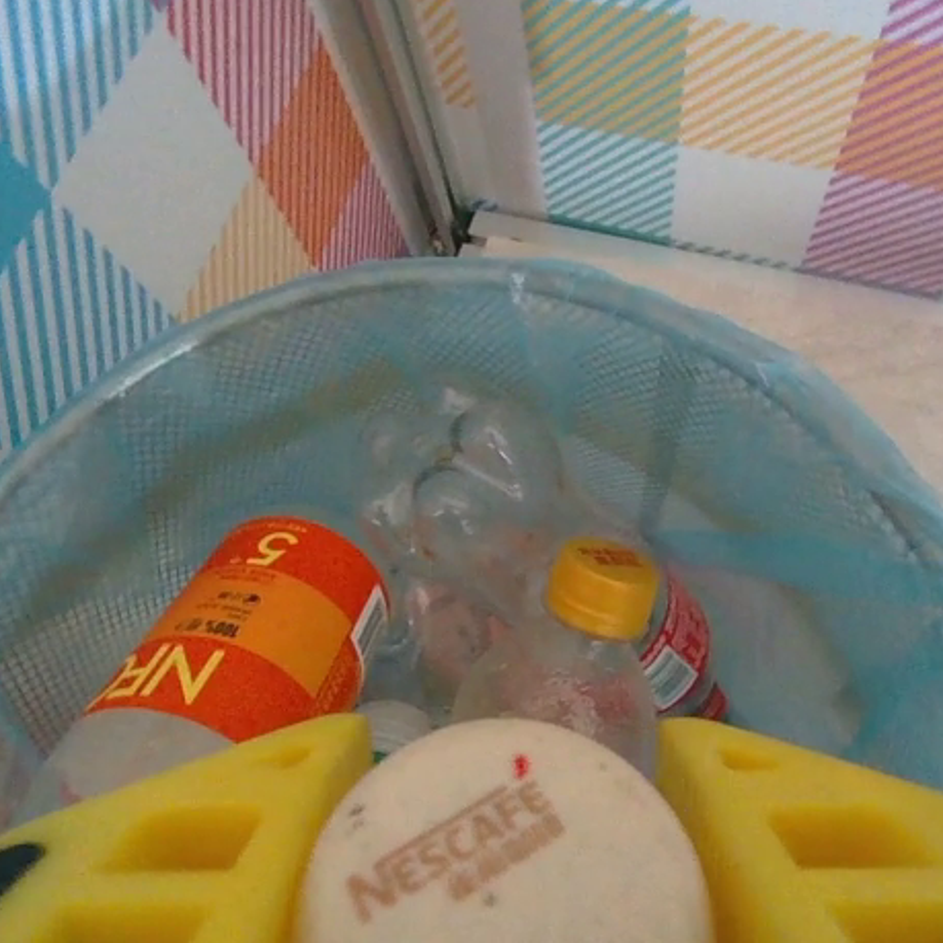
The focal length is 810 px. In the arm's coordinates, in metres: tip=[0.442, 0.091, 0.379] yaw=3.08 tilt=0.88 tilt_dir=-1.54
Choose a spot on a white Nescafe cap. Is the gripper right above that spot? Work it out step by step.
White Nescafe cap: at (504, 851)
Going straight down, the gripper lands at: (515, 757)
Error right in the picture ≈ 0.003 m
Error up in the picture ≈ -0.009 m
Picture right, in the arm's axes = (cos(yaw), sin(yaw)) = (cos(3.08), sin(3.08)) = (-0.998, 0.062)
Picture up, in the arm's axes = (-sin(yaw), cos(yaw)) = (-0.062, -0.998)
Move = error right * picture right + error up * picture up = 0.003 * (-0.998, 0.062) + (-0.009) * (-0.062, -0.998) = (-0.002, 0.009) m
New position = tip + move = (0.442, 0.091) + (-0.002, 0.009) = (0.440, 0.100) m
Length of the move = sqrt((-0.002)^2 + 0.009^2) = 0.009 m
Lined up (within 0.02 m)? 0.009 < 0.02, so yes
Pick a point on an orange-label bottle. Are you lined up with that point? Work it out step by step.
Orange-label bottle: at (243, 635)
Going straight down, the gripper lands at: (515, 757)
Error right in the picture ≈ -0.076 m
Error up in the picture ≈ 0.033 m
Picture right, in the arm's axes = (cos(yaw), sin(yaw)) = (cos(3.08), sin(3.08)) = (-0.998, 0.062)
Picture up, in the arm's axes = (-sin(yaw), cos(yaw)) = (-0.062, -0.998)
Move = error right * picture right + error up * picture up = -0.076 * (-0.998, 0.062) + 0.033 * (-0.062, -0.998) = (0.074, -0.038) m
New position = tip + move = (0.442, 0.091) + (0.074, -0.038) = (0.516, 0.053) m
Length of the move = sqrt(0.074^2 + (-0.038)^2) = 0.083 m
Lined up (within 0.02 m)? 0.083 >= 0.02, so no
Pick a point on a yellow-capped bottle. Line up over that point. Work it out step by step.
Yellow-capped bottle: at (598, 590)
Going straight down, the gripper lands at: (515, 757)
Error right in the picture ≈ 0.011 m
Error up in the picture ≈ 0.050 m
Picture right, in the arm's axes = (cos(yaw), sin(yaw)) = (cos(3.08), sin(3.08)) = (-0.998, 0.062)
Picture up, in the arm's axes = (-sin(yaw), cos(yaw)) = (-0.062, -0.998)
Move = error right * picture right + error up * picture up = 0.011 * (-0.998, 0.062) + 0.050 * (-0.062, -0.998) = (-0.014, -0.049) m
New position = tip + move = (0.442, 0.091) + (-0.014, -0.049) = (0.428, 0.042) m
Length of the move = sqrt((-0.014)^2 + (-0.049)^2) = 0.051 m
Lined up to begin with (within 0.02 m)? 0.051 >= 0.02, so no
